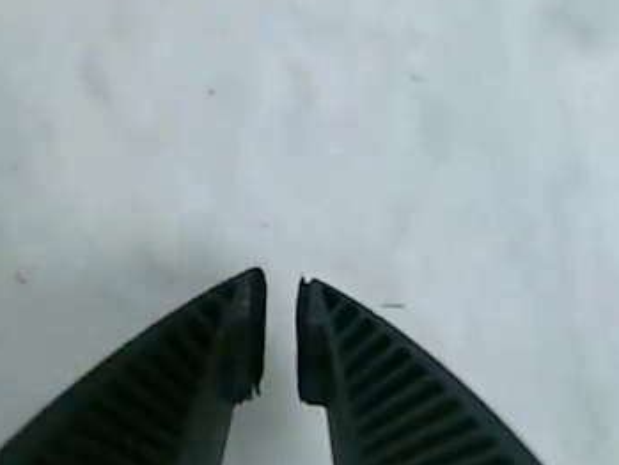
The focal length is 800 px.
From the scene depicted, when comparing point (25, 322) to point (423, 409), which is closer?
point (423, 409)

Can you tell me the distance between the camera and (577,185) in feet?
0.59

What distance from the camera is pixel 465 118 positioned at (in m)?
0.18

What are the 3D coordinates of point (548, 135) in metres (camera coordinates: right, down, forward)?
(0.054, -0.022, 0.179)

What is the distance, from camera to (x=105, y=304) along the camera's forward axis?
16.8 centimetres

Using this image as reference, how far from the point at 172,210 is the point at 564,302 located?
8.8 cm

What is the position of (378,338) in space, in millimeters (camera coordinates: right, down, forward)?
(10, 16, 120)

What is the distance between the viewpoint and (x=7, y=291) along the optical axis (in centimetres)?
16.7

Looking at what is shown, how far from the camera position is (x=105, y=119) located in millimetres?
172

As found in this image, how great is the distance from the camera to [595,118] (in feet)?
0.59

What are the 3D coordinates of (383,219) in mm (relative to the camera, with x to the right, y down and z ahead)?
(16, -3, 175)

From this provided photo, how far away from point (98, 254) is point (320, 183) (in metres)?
0.05

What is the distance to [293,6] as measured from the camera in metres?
0.18

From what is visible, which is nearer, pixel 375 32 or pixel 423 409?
pixel 423 409

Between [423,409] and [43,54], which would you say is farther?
[43,54]

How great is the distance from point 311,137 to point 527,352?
6.6cm

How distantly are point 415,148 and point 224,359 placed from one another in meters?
0.08

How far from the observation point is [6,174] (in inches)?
6.67

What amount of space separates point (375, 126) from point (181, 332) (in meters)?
0.08

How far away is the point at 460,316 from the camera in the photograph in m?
0.17

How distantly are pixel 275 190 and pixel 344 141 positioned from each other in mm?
19
